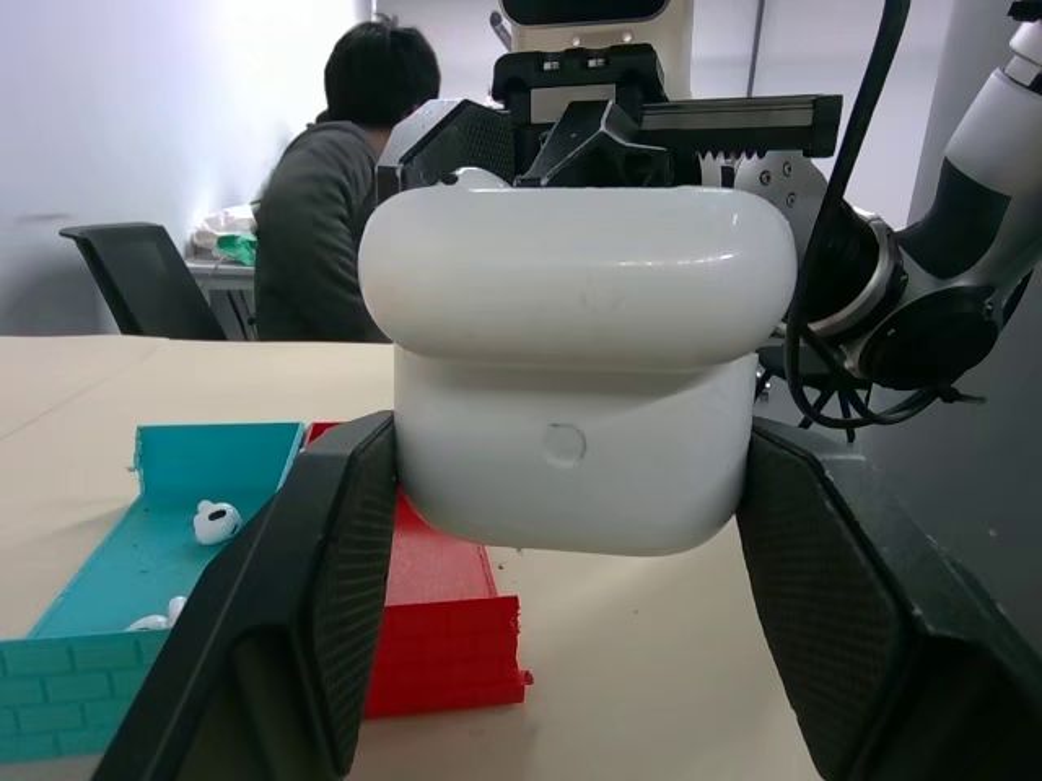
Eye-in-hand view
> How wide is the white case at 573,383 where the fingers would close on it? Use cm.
Roughly 5.0 cm.
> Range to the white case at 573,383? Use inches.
Roughly 3.3 in.
